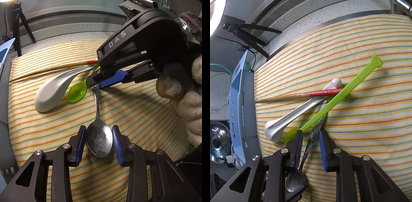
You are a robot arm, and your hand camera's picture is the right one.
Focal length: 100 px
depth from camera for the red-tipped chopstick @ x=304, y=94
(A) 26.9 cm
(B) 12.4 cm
(B) 12.4 cm

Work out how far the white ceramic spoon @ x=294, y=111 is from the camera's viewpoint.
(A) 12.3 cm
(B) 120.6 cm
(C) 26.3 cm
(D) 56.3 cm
(A) 12.3 cm

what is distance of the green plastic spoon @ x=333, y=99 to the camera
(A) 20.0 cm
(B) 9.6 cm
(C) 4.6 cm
(B) 9.6 cm

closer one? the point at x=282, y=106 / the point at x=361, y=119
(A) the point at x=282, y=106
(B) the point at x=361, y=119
(B) the point at x=361, y=119

